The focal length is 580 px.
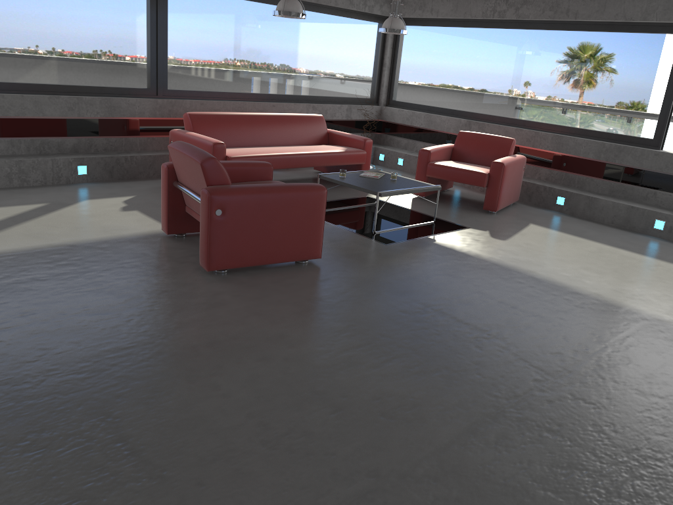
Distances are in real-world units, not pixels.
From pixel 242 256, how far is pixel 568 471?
2775mm

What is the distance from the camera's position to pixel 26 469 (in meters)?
2.31

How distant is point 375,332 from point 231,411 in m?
1.27

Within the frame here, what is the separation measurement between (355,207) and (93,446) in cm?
493

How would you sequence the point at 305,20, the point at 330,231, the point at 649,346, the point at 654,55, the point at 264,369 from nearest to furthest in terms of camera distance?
1. the point at 264,369
2. the point at 649,346
3. the point at 330,231
4. the point at 654,55
5. the point at 305,20

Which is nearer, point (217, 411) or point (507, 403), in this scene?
point (217, 411)

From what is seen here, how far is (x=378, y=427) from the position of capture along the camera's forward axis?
9.15 feet

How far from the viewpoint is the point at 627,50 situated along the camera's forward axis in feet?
24.6

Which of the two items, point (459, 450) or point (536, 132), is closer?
point (459, 450)

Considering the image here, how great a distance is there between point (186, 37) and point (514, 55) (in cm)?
472

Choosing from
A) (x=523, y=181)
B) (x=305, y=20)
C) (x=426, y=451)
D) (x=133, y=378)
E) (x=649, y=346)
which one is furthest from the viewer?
(x=305, y=20)

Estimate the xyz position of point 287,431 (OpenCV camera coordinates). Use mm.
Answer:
(-226, 827, 2693)

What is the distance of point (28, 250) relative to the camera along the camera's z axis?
15.1 ft

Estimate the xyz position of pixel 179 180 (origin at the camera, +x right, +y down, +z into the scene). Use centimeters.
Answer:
(-137, -62, 506)

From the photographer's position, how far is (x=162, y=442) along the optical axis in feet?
8.33

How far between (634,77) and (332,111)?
448 cm

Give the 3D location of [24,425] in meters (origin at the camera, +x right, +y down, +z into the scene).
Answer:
(-1.37, 0.76, 2.56)

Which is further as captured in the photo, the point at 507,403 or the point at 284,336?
the point at 284,336

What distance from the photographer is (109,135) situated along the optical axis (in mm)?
7298

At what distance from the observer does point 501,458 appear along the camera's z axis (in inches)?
104

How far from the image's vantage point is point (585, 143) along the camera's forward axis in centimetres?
787

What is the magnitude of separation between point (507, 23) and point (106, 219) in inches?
252

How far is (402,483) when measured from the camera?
2.43 metres
